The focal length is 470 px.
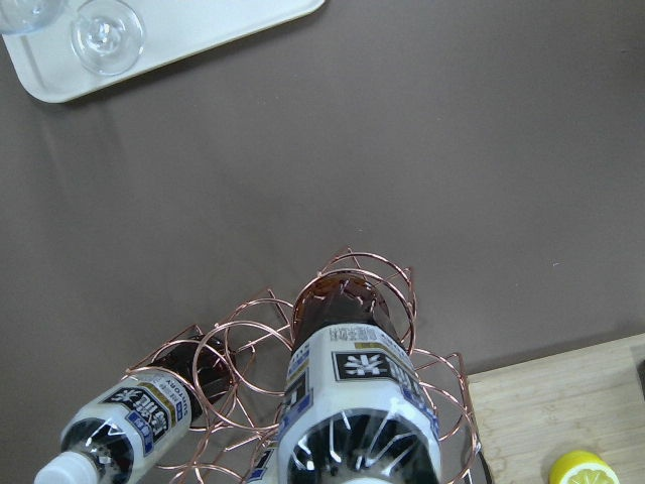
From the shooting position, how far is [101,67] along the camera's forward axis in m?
0.436

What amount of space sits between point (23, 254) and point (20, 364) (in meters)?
0.115

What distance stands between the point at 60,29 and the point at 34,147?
0.113m

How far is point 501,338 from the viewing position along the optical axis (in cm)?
46.2

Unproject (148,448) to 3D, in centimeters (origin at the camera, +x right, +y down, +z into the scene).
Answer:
(-11.2, 13.3, 29.9)

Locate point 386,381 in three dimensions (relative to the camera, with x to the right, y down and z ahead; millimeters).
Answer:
(23, 51, 169)

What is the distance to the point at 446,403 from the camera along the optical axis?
47.2 cm

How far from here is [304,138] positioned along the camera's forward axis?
44.2 cm

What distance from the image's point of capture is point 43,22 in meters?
0.311

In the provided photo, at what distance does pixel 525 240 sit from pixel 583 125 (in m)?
0.118

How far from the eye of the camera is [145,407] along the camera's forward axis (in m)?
0.310

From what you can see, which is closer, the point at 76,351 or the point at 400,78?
the point at 400,78

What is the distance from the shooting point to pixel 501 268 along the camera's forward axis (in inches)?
17.87

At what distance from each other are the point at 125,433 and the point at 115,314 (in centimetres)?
20.5

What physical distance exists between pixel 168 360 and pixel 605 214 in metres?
0.421

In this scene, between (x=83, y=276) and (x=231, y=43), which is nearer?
(x=231, y=43)

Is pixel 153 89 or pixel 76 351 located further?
pixel 76 351

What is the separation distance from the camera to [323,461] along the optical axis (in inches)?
5.93

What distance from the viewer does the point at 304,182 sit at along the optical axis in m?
0.448

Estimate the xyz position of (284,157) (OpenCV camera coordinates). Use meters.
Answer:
(-0.037, -0.079, 0.445)

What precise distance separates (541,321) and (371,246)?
0.604ft
